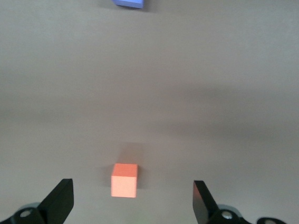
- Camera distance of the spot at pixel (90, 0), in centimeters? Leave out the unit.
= 43.2
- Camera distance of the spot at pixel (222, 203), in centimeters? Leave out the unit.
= 60.8
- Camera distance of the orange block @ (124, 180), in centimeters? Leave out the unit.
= 51.2
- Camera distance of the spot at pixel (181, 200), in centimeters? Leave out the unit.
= 60.4
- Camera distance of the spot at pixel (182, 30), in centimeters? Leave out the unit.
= 45.3
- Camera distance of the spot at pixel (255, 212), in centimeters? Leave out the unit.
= 61.9
